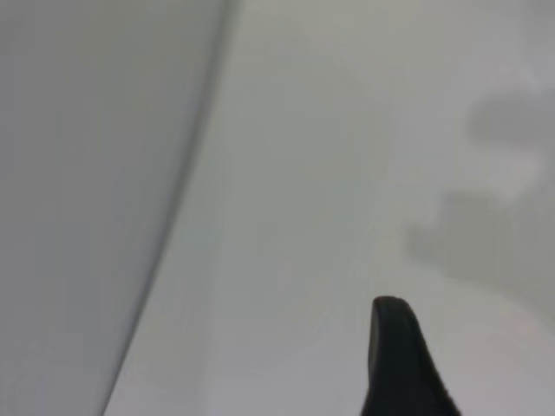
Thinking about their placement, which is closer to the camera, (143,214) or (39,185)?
(39,185)

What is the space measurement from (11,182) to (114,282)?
0.419 ft

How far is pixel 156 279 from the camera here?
48.7 cm

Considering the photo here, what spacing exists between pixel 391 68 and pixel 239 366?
0.27 metres

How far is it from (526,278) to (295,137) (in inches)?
7.37

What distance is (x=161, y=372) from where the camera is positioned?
0.50 m

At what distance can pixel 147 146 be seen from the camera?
0.46 m

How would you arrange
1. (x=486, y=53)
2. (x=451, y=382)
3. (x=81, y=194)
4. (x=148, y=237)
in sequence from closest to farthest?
1. (x=486, y=53)
2. (x=451, y=382)
3. (x=81, y=194)
4. (x=148, y=237)

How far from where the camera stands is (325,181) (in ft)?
1.30

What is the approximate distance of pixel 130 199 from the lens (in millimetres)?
465

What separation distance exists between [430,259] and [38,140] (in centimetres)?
30.0

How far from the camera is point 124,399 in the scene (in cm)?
52.5

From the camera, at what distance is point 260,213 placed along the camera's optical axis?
1.400ft

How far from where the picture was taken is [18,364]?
45.0 centimetres

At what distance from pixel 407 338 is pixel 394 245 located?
0.28 metres

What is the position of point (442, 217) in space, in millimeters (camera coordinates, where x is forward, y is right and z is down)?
(361, 108, 2)

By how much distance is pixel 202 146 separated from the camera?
443 millimetres

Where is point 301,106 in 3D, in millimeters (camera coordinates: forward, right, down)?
(397, 13, -81)

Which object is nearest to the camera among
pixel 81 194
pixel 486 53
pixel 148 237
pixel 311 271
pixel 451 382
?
pixel 486 53

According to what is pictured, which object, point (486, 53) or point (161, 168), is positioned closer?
point (486, 53)

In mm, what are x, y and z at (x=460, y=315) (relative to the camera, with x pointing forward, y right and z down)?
(366, 121, 69)

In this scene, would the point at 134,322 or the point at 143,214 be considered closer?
the point at 143,214

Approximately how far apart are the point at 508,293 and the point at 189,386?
28.9 cm
